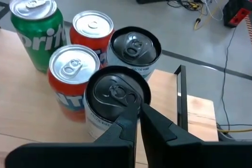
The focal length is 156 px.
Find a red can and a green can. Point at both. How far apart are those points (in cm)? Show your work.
Red can: at (92, 28), depth ~ 20.8 cm
Green can: at (36, 25), depth ~ 20.1 cm
Gap across the image ~ 7.2 cm
Depth gap = 20.8 - 20.1 = 0.7 cm
Distance = sqrt(gap across the image**2 + depth gap**2) = sqrt(7.2**2 + 0.7**2) = 7.2 cm
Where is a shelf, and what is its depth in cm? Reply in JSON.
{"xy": [192, 112], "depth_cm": 47.9}
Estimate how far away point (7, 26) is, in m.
1.511
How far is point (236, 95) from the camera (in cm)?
166.3
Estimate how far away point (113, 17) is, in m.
1.930
